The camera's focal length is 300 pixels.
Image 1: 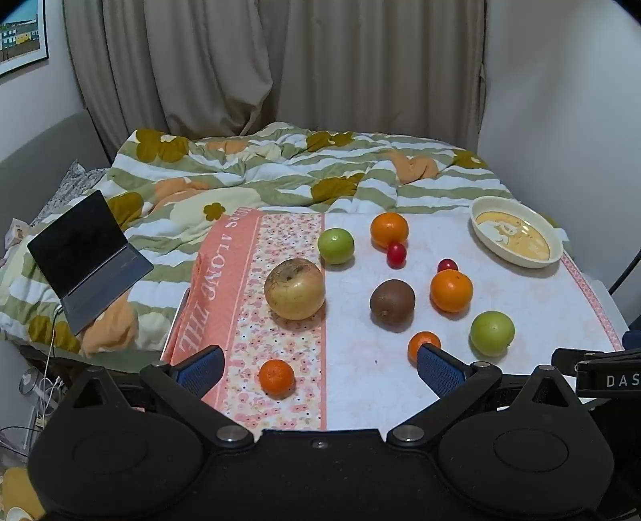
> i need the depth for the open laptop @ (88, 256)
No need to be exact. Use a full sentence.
By my estimate, the open laptop @ (88, 256) is 28 inches from the camera.
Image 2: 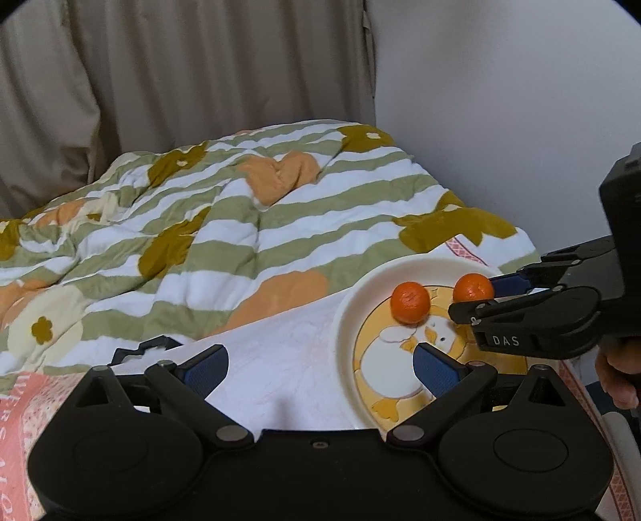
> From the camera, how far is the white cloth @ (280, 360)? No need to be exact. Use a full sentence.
Seen from the camera, the white cloth @ (280, 360) lies at a depth of 10 inches.
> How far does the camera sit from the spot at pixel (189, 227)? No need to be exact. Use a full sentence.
The spot at pixel (189, 227) is at a depth of 25 inches.
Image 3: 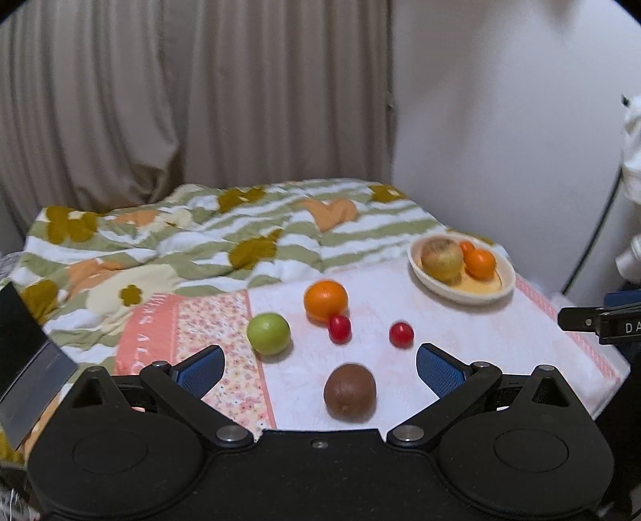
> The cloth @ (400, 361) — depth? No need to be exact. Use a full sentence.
The camera is separated from the cloth @ (400, 361) by 14 inches.
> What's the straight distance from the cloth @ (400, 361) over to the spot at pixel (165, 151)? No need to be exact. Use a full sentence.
Measured point to point, the cloth @ (400, 361) and the spot at pixel (165, 151) are 50 inches apart.
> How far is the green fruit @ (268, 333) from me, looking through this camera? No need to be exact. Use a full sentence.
The distance from the camera to the green fruit @ (268, 333) is 13 inches.
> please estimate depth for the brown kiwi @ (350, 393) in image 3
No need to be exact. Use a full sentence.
The brown kiwi @ (350, 393) in image 3 is at a depth of 11 inches.
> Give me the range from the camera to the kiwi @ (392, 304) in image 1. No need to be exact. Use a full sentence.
The camera is separated from the kiwi @ (392, 304) in image 1 by 13 inches.
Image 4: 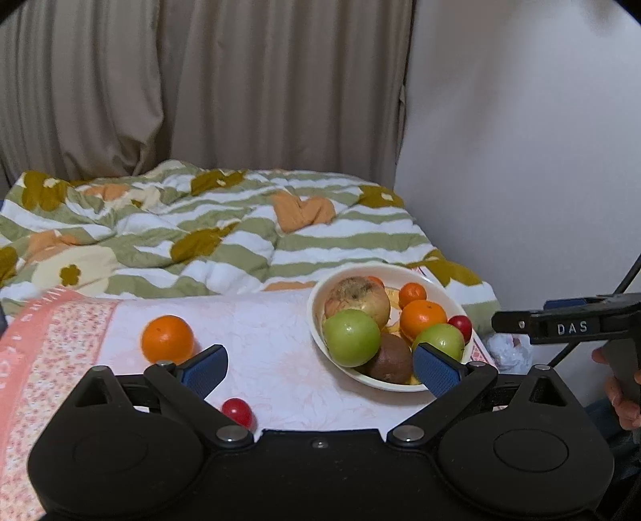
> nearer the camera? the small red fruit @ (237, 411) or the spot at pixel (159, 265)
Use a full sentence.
Of the two, the small red fruit @ (237, 411) and the spot at pixel (159, 265), the one nearest the camera is the small red fruit @ (237, 411).
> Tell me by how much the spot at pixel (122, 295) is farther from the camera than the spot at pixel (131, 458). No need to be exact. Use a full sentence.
The distance from the camera to the spot at pixel (122, 295) exceeds that to the spot at pixel (131, 458) by 21 inches.
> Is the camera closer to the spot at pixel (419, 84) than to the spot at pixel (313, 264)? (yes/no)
no
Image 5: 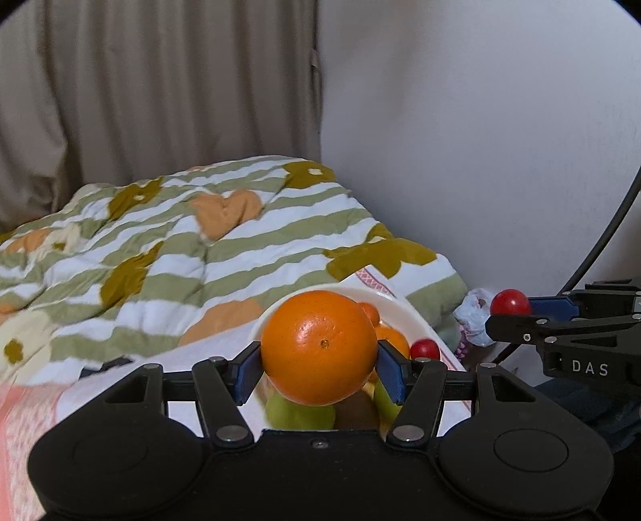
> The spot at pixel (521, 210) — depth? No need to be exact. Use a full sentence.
From the viewpoint of this photo, the spot at pixel (521, 210) is 23 inches away.
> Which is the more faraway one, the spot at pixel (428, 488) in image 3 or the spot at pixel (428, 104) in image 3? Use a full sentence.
Of the two, the spot at pixel (428, 488) in image 3 and the spot at pixel (428, 104) in image 3, the farther is the spot at pixel (428, 104) in image 3.
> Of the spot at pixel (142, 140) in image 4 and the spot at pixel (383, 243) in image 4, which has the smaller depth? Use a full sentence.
Of the spot at pixel (142, 140) in image 4 and the spot at pixel (383, 243) in image 4, the camera is closer to the spot at pixel (383, 243) in image 4.
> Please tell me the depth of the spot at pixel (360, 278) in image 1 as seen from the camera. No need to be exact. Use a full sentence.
Seen from the camera, the spot at pixel (360, 278) in image 1 lies at a depth of 16 inches.
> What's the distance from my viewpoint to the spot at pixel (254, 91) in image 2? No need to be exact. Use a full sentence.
From where the picture was taken, the spot at pixel (254, 91) in image 2 is about 41 inches away.
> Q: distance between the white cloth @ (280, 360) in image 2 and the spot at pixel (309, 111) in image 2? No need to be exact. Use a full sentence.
Measured in 3D, the distance from the white cloth @ (280, 360) in image 2 to the spot at pixel (309, 111) in image 2 is 50 inches.
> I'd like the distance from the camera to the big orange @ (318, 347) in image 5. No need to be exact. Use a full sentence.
By my estimate, the big orange @ (318, 347) in image 5 is 5 inches from the camera.
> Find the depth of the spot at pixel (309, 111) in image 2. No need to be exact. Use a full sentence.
Measured from the camera, the spot at pixel (309, 111) in image 2 is 48 inches away.
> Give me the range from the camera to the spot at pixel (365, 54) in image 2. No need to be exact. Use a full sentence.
The spot at pixel (365, 54) in image 2 lies at roughly 37 inches from the camera.
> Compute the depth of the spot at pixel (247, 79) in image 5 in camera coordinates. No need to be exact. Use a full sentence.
The spot at pixel (247, 79) in image 5 sits 42 inches from the camera.
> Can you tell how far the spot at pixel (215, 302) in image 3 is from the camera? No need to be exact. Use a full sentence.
Along the camera's viewing axis, the spot at pixel (215, 302) in image 3 is 17 inches out.
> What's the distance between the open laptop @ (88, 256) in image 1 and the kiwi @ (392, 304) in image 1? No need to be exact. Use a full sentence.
The straight-line distance between the open laptop @ (88, 256) in image 1 and the kiwi @ (392, 304) in image 1 is 34 inches.
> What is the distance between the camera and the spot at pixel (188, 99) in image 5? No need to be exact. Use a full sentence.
The image puts the spot at pixel (188, 99) in image 5 at a depth of 39 inches.
